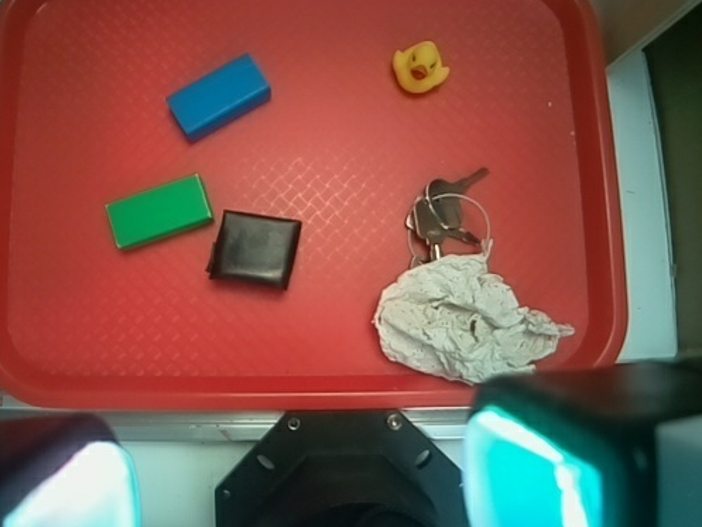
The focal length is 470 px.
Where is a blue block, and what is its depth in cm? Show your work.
Location: (219, 93)
Edges: (177, 121), (262, 73)
Size in the image = √((262 − 177)² + (121 − 73)²) = 98 px
True size ≈ 6.1 cm
Distance = focal length × true size ÷ size in the image = 470 × 6.1 ÷ 98 = 29.3 cm
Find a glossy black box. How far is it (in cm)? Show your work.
Location: (257, 249)
Edges: (214, 243), (294, 255)
Size in the image = √((294 − 214)² + (255 − 243)²) = 81 px
True size ≈ 4.7 cm
Distance = focal length × true size ÷ size in the image = 470 × 4.7 ÷ 81 = 27.3 cm
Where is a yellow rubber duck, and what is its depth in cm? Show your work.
Location: (421, 68)
Edges: (397, 78), (441, 56)
Size in the image = √((441 − 397)² + (78 − 56)²) = 49 px
True size ≈ 3.0 cm
Distance = focal length × true size ÷ size in the image = 470 × 3.0 ÷ 49 = 28.8 cm
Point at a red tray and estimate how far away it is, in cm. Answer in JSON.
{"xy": [74, 344], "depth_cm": 28.5}
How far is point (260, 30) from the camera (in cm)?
30.6
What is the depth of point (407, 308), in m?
0.277
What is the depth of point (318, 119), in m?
0.302
